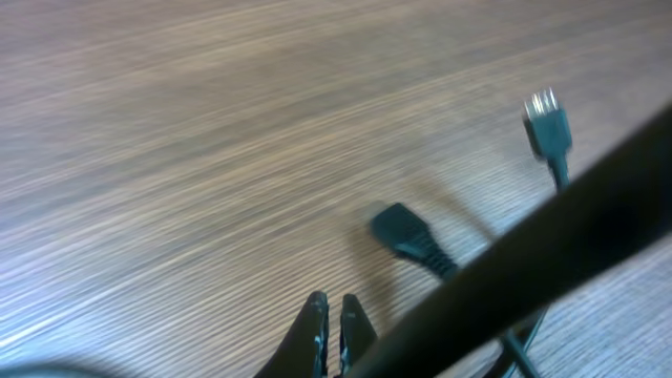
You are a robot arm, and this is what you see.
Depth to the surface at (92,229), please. 149 millimetres
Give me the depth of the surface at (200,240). 153 millimetres
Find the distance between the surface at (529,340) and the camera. 155 millimetres
